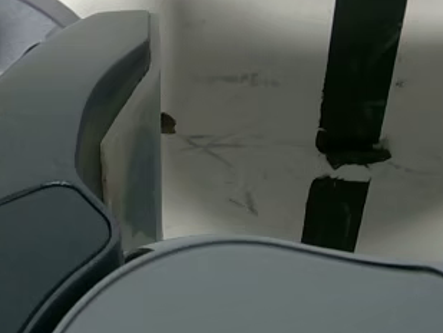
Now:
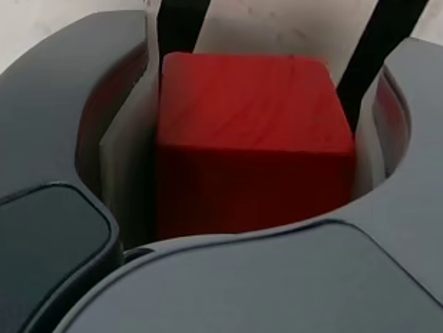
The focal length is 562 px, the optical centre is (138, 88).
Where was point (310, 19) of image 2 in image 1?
out of view
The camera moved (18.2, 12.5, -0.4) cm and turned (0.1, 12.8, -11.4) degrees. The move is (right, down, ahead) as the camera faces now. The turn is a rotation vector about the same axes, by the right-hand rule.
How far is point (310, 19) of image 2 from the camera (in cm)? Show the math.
In image 1: out of view, so can't triangulate
Estimated depth ≈ 21.8 cm
